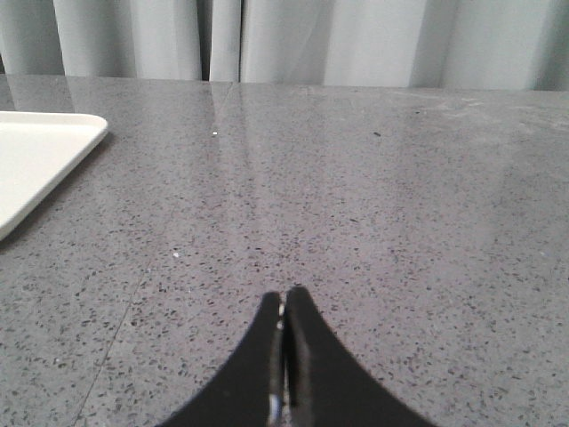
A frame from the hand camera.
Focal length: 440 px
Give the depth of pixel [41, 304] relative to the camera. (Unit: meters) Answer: 0.220m
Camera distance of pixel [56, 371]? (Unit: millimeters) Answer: 186mm
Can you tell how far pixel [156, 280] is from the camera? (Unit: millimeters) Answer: 238mm
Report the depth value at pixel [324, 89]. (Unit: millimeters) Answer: 586mm
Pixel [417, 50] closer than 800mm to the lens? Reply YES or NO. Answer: YES
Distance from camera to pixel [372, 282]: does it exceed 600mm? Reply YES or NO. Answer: NO
